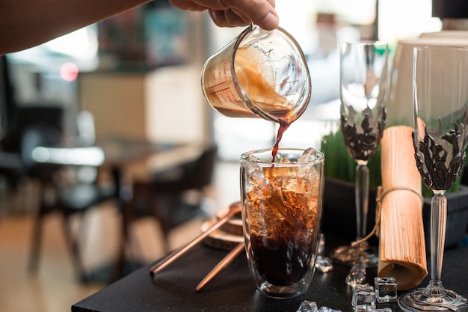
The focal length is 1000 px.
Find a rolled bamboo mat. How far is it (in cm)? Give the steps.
Location: (400, 211)
Edge pixels: (397, 126), (404, 289)
Size in pixels = sqrt((404 - 397)^2 + (289 - 126)^2) = 163 px
Real size ≈ 14.8 cm
Depth = focal length * real size / size in pixels = 1000 * 14.8 / 163 = 90.8 cm
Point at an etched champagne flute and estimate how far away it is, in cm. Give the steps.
Location: (362, 131)
Edge pixels: (357, 263), (366, 41)
Size in pixels = sqrt((366 - 357)^2 + (263 - 41)^2) = 222 px
Real size ≈ 21.5 cm
Depth = focal length * real size / size in pixels = 1000 * 21.5 / 222 = 96.8 cm
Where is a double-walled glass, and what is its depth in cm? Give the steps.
Location: (282, 218)
Edge pixels: (281, 297), (282, 149)
Size in pixels = sqrt((282 - 281)^2 + (297 - 149)^2) = 148 px
Real size ≈ 12.9 cm
Depth = focal length * real size / size in pixels = 1000 * 12.9 / 148 = 87.2 cm
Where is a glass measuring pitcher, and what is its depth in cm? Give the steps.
Location: (259, 77)
Edge pixels: (201, 76), (309, 77)
Size in pixels = sqrt((309 - 201)^2 + (77 - 76)^2) = 108 px
Real size ≈ 10.2 cm
Depth = focal length * real size / size in pixels = 1000 * 10.2 / 108 = 94.4 cm
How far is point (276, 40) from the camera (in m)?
0.954
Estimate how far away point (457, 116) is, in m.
0.822
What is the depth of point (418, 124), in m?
0.838
